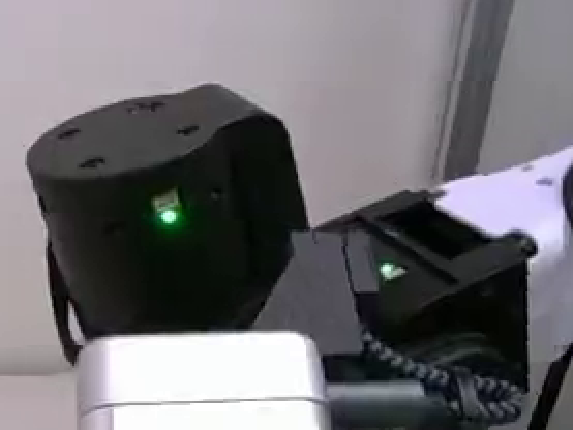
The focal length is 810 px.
what is distance of the spot at 158,60 to the camera
85.7 centimeters.
Tell me how far into the scene the spot at 269,226 sits, measured from the camera.
24.0 centimeters.
Taking 20 centimeters as the threshold, is the spot at 497,313 beyond it from the camera?
Yes.
